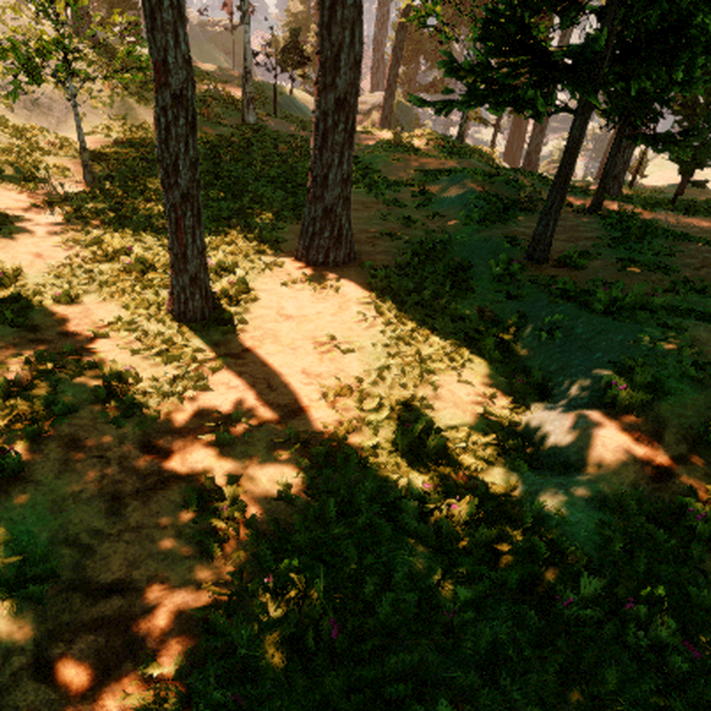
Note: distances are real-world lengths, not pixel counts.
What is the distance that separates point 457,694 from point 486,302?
858 centimetres

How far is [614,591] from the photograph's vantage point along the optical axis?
17.3 feet

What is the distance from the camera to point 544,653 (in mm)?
5024

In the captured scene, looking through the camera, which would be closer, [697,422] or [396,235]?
[697,422]

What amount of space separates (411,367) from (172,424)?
385 cm

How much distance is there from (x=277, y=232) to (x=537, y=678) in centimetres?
1256

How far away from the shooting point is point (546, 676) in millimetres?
4791

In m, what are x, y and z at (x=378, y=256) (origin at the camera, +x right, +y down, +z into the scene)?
(0.56, -2.35, 13.89)

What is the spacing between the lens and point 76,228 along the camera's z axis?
1374 cm

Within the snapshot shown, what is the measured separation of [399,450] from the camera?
24.0 ft

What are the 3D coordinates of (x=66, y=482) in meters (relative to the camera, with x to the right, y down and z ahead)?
(-3.40, 1.51, 6.59)

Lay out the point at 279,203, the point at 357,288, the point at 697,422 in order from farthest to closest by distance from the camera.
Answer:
1. the point at 279,203
2. the point at 357,288
3. the point at 697,422

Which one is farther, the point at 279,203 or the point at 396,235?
the point at 279,203

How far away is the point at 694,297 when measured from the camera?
11.7 m

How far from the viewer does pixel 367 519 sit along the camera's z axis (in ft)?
20.3

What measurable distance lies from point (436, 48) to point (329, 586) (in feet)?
213

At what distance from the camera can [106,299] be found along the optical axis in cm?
1087

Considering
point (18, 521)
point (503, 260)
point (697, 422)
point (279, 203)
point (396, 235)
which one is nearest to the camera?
point (18, 521)

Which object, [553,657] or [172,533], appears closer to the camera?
[553,657]

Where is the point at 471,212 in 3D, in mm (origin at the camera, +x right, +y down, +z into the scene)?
(3367, -4063, 16614)

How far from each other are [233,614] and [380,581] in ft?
4.80

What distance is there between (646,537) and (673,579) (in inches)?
20.4

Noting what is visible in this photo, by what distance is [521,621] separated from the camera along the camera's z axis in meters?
5.35
